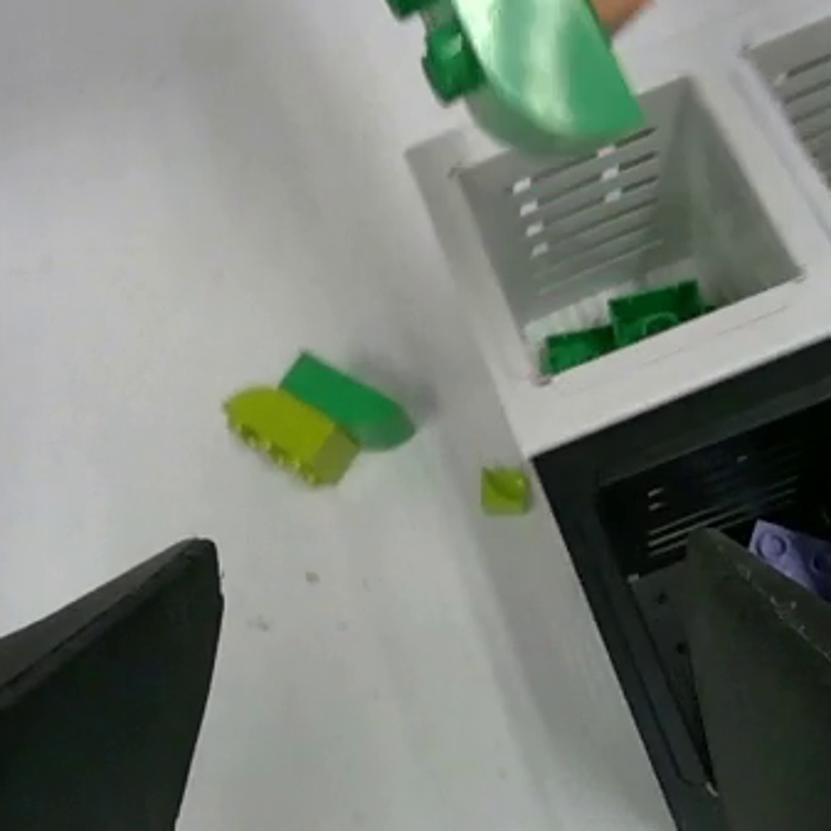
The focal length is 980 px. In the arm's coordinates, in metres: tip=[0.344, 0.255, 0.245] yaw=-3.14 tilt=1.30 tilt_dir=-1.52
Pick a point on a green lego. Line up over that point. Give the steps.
Green lego: at (373, 422)
Going straight down, the gripper lands at: (579, 734)
Offset right in the picture ~ -0.071 m
Offset up in the picture ~ 0.114 m
Picture right, in the arm's axes = (cos(yaw), sin(yaw)) = (cos(-3.14), sin(-3.14)) = (-1.000, -0.002)
Picture up, in the arm's axes = (-sin(yaw), cos(yaw)) = (0.002, -1.000)
Move = offset right * picture right + offset up * picture up = -0.071 * (-1.000, -0.002) + 0.114 * (0.002, -1.000) = (0.071, -0.114) m
Target = tip + move = (0.344, 0.255) + (0.071, -0.114) = (0.415, 0.141) m
Length of the move = sqrt(0.071**2 + (-0.114)**2) = 0.134 m
Already lined up (within 0.02 m)? 0.134 >= 0.02, so no
